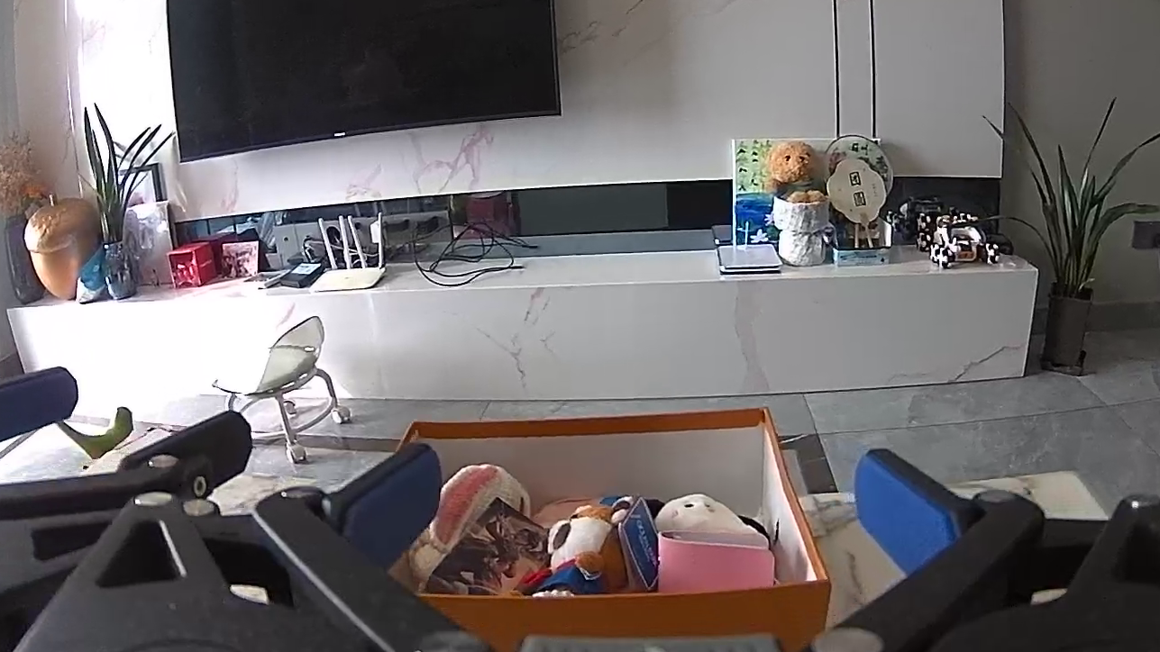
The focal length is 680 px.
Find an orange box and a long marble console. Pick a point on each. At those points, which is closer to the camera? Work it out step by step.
Orange box: pixel (719, 452), depth ~ 53.9 cm
Long marble console: pixel (644, 322), depth ~ 158.9 cm
Depths: 53.9 < 158.9
Answer: orange box
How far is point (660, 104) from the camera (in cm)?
167.4
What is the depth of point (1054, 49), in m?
1.579
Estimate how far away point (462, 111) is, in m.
1.581
